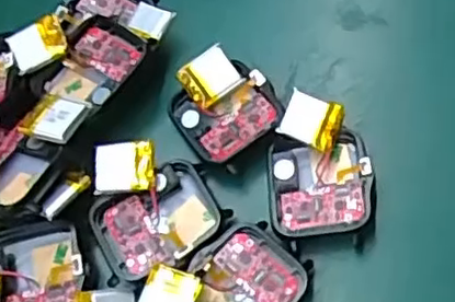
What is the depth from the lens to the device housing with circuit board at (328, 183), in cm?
25.9
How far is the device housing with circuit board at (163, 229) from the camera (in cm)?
25.5
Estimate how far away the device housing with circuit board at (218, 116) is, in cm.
27.5
